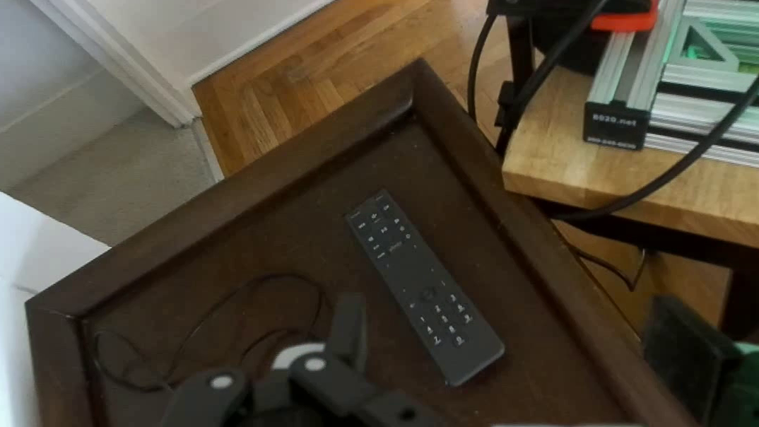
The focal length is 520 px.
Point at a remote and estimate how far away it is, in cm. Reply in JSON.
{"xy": [458, 336], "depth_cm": 36.5}
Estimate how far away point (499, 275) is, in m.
0.394
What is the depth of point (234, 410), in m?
0.098
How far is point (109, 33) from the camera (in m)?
1.294
